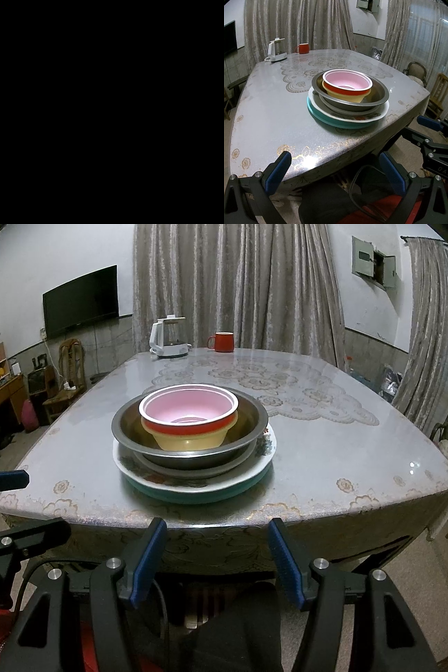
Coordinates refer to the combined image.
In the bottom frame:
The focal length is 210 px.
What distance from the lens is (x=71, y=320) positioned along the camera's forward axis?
153.7 centimetres

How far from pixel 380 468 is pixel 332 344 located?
1906 millimetres

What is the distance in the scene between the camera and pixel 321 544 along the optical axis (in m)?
0.235

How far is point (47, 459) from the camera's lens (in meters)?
0.263

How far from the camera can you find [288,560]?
0.075m

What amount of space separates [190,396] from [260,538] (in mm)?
206

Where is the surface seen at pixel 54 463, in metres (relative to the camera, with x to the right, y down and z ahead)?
(-0.268, 0.020, 0.256)

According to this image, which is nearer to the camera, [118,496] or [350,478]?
[118,496]

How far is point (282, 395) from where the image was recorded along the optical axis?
0.479m

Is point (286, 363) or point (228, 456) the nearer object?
point (228, 456)

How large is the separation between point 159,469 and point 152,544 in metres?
0.119

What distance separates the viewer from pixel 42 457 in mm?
268

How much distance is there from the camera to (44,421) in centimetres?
196.4

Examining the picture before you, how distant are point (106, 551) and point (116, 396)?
1.240ft

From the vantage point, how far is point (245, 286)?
61.35 inches

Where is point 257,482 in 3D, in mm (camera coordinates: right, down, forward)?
(40, 41, 247)

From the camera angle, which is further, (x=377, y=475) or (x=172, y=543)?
(x=377, y=475)
